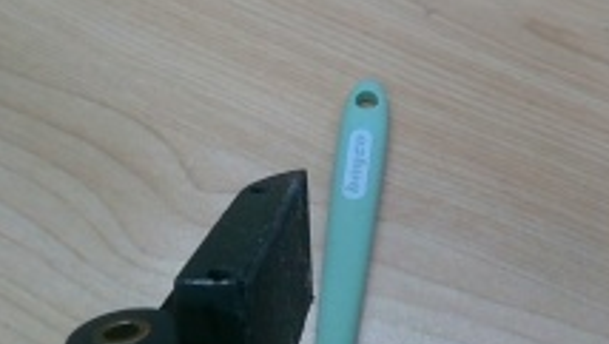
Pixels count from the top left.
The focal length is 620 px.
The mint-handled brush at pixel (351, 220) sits 18.1 centimetres from the camera.
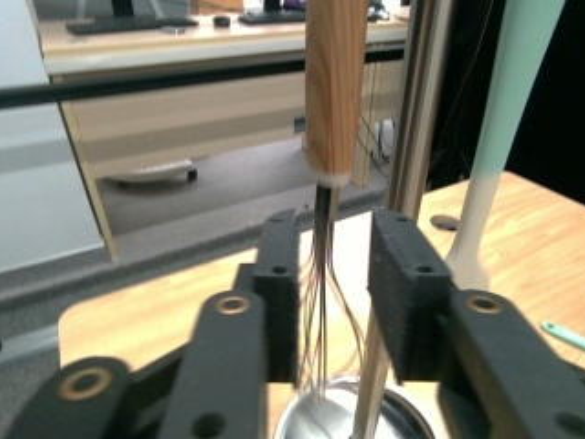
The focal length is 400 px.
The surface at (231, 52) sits 131.3 centimetres from the camera.
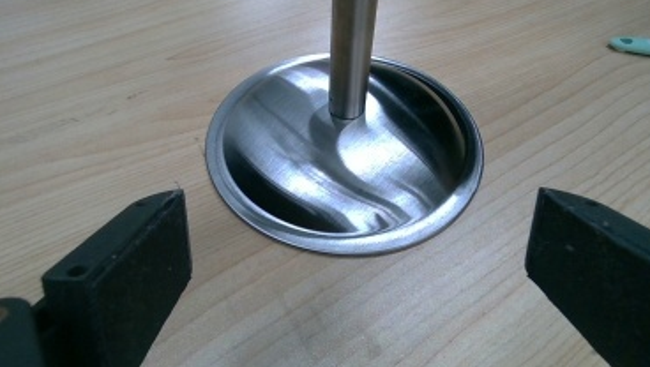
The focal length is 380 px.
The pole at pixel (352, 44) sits 16.1 centimetres from the camera.
